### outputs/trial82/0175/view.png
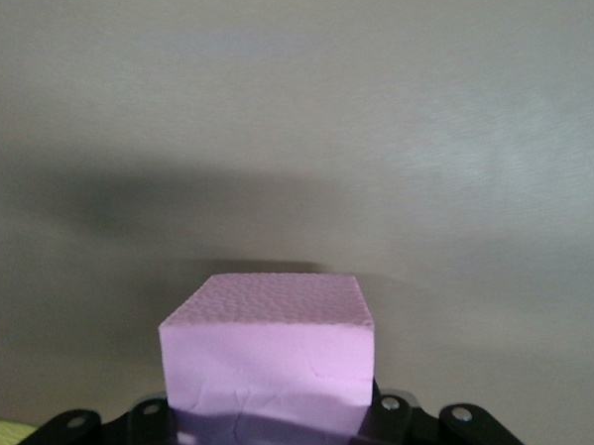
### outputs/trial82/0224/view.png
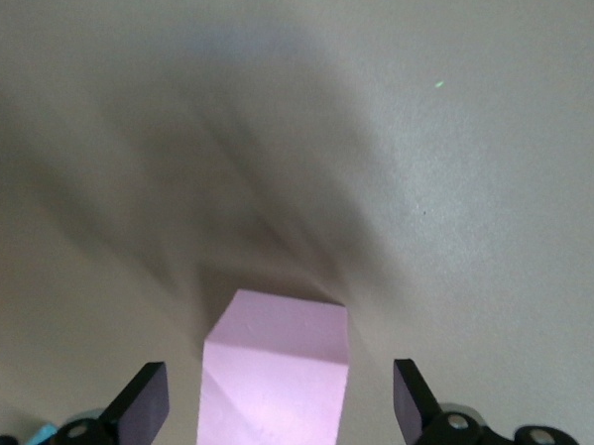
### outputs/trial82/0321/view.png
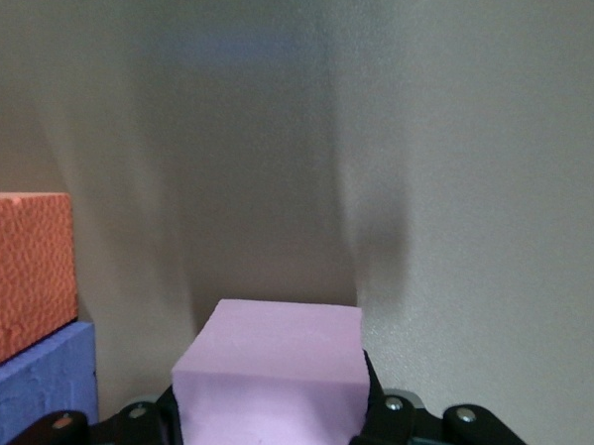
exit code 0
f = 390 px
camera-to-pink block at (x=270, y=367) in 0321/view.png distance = 11.6 cm
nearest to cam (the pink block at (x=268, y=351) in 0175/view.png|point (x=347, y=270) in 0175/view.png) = the pink block at (x=268, y=351) in 0175/view.png
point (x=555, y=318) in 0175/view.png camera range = 18.5 cm
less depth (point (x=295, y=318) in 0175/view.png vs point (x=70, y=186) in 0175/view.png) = point (x=295, y=318) in 0175/view.png
